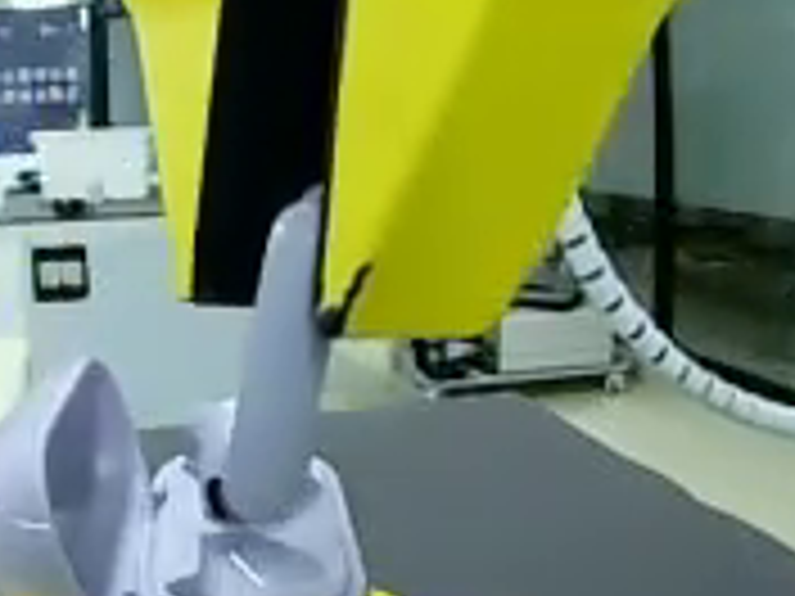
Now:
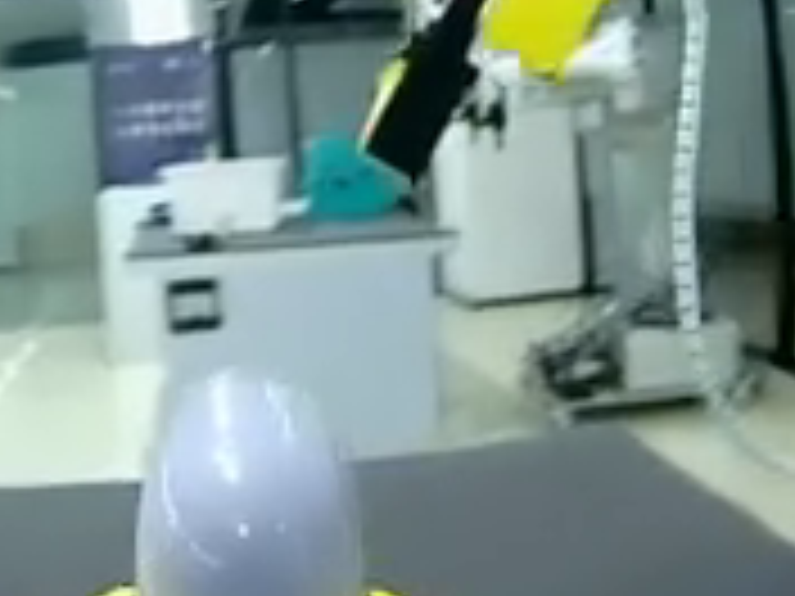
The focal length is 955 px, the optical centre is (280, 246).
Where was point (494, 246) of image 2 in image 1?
hidden
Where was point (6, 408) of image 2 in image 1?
out of view
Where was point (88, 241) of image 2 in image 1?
out of view
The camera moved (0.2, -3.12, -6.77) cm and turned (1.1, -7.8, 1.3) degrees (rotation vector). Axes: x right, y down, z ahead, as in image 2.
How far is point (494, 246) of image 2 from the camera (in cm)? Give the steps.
In image 1: hidden, so can't triangulate
Depth by eye: about 473.5 cm
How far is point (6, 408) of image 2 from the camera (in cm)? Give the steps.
In image 1: out of view, so can't triangulate
Depth by eye: about 353.9 cm
